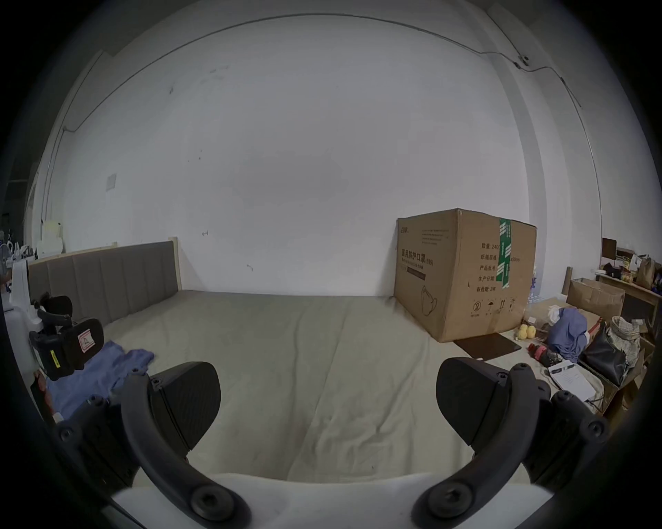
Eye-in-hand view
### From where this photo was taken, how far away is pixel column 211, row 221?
112.1 centimeters

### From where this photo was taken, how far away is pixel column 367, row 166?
110.0 centimeters

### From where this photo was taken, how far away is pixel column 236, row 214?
112.2 centimeters

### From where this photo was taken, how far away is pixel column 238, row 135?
103.3 centimeters

